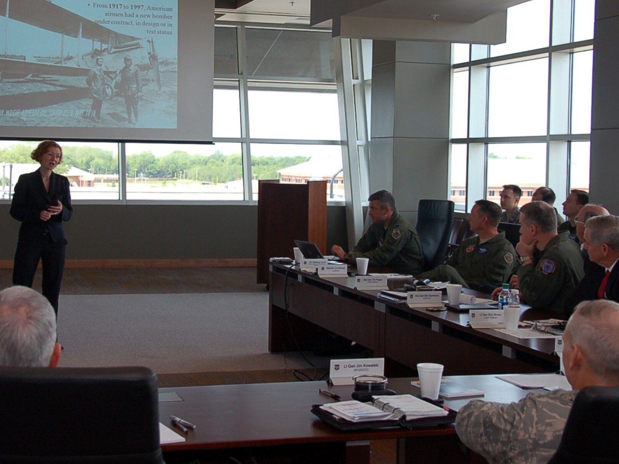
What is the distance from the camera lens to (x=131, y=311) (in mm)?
7853

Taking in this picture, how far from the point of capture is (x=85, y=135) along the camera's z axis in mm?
9373

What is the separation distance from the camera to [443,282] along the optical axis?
192 inches

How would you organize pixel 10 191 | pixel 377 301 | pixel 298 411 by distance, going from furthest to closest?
pixel 10 191
pixel 377 301
pixel 298 411

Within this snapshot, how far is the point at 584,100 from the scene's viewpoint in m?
8.12

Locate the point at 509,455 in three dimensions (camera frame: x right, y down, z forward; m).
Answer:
(0.48, 0.54, 1.85)

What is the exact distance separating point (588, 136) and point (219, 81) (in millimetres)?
5770

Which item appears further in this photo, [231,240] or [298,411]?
[231,240]

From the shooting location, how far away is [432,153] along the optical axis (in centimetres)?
1062

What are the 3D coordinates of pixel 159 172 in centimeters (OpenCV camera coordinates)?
(-224, -90, 1148)

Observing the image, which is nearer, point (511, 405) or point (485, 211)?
point (511, 405)

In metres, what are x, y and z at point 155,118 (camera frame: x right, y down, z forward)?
(-1.92, -1.41, 9.56)

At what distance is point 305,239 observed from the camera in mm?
9289

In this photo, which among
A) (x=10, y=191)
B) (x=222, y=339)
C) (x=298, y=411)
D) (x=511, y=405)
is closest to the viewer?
(x=511, y=405)

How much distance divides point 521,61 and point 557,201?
6.02ft

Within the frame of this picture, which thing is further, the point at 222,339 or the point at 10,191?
the point at 10,191

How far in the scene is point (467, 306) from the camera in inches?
159

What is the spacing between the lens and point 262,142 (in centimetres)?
1179

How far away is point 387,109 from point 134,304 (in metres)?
4.44

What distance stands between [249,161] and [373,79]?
230 cm

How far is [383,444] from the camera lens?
13.5ft

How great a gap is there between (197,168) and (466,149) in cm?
403

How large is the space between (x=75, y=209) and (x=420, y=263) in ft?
20.6
